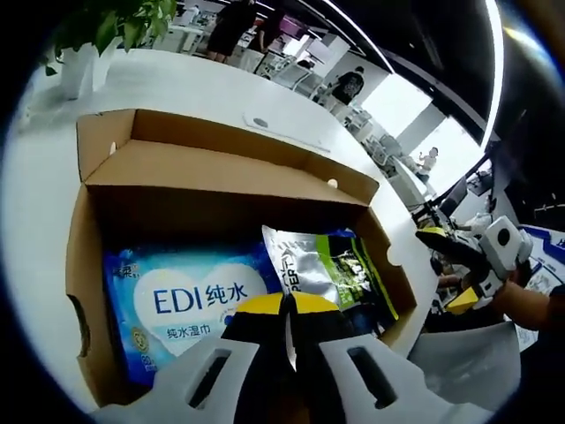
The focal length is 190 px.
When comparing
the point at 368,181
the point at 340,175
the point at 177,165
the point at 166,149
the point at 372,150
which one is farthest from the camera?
the point at 372,150

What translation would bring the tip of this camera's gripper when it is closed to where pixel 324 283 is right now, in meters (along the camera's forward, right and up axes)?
(0.022, 0.032, -0.011)

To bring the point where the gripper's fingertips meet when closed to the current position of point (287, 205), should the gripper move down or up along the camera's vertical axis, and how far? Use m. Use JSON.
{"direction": "up", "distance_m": 0.054}

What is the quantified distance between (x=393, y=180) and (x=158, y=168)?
2.566 metres

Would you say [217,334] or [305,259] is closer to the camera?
[217,334]

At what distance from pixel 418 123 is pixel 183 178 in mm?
5750

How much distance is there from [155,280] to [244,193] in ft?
0.314

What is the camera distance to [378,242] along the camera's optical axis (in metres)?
0.218

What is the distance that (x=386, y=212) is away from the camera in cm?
53.5

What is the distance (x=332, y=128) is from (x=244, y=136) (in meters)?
0.655

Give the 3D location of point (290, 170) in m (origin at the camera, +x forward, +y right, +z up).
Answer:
(0.284, 0.003, 0.060)

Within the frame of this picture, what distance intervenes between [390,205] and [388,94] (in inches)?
224.49

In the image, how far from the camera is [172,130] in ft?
0.615

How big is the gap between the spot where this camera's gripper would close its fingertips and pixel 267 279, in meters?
0.036

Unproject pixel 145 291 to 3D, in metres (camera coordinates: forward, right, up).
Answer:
(0.096, -0.105, -0.059)

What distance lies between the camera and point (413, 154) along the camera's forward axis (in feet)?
13.297

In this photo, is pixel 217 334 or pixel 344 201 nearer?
pixel 217 334

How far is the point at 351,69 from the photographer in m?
4.824

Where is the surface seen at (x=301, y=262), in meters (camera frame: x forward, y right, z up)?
(0.149, 0.010, -0.043)

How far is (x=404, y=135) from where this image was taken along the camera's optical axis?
13.652ft

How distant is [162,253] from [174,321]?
0.053 metres

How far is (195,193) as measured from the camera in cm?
10.5

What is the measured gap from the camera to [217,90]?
0.417 metres

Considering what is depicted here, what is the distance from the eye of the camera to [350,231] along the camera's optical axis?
237 millimetres

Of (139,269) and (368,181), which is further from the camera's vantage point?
(368,181)

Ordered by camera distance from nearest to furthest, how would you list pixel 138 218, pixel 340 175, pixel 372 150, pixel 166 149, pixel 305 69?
pixel 138 218 < pixel 166 149 < pixel 340 175 < pixel 305 69 < pixel 372 150

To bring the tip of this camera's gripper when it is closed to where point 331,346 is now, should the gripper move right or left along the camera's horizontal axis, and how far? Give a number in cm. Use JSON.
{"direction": "right", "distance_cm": 1.8}
